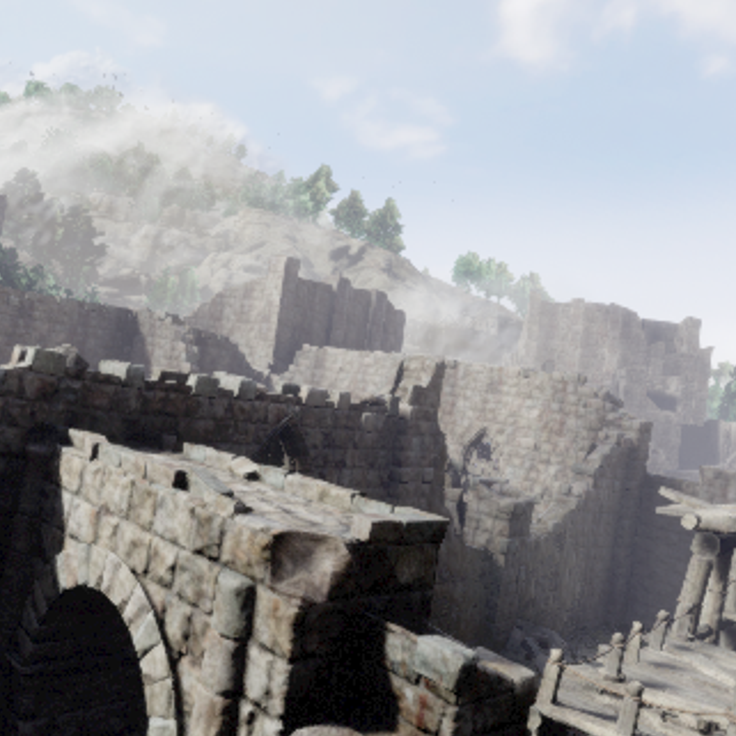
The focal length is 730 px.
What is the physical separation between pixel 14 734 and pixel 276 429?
6.53m

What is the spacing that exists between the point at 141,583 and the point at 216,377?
508cm

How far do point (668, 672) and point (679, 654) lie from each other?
1.35m

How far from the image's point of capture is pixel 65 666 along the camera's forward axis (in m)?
9.66

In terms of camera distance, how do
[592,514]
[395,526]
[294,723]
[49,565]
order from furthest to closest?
[592,514] > [49,565] > [395,526] > [294,723]

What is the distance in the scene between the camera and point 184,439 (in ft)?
40.6

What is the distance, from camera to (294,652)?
21.8ft

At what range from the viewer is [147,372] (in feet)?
107

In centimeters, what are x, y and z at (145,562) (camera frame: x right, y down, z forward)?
(-252, 216, 810)

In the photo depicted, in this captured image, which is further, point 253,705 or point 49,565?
point 49,565

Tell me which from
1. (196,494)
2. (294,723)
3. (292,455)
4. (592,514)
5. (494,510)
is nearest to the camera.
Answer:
(294,723)

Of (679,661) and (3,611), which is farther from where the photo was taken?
(679,661)

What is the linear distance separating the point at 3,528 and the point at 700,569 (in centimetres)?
1443

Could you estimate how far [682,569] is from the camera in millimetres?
29818

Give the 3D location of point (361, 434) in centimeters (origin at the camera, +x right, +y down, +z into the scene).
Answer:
(-29, 142, 1645)

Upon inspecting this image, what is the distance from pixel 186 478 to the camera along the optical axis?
26.6ft

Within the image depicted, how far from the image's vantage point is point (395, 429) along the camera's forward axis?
17.5 metres

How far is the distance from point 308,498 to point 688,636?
1172cm

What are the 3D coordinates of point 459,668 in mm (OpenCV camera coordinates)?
(690, 2470, 6533)

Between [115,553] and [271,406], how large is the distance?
576 centimetres

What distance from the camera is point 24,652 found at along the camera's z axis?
9419mm

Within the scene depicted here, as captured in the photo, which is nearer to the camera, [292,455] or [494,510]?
[292,455]

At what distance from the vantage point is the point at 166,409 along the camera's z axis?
11.9 m
